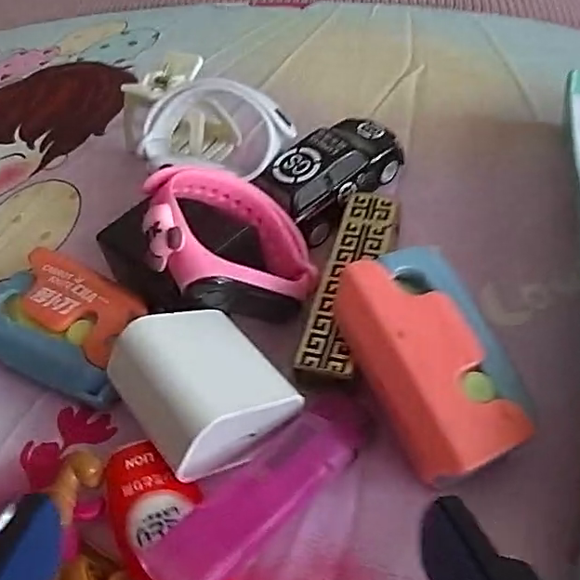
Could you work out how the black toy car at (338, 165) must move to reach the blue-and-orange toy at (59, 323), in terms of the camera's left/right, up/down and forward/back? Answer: Left by 10.1 centimeters, down by 6.1 centimeters, back by 1.4 centimeters.
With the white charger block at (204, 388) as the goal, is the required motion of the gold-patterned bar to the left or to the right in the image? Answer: Left.
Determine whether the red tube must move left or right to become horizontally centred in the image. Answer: Right.
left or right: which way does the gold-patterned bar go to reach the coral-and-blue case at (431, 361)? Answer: Right.
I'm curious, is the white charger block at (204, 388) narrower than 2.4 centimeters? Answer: No.
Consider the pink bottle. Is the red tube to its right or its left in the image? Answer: Left.
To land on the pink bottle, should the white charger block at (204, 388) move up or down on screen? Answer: Down.
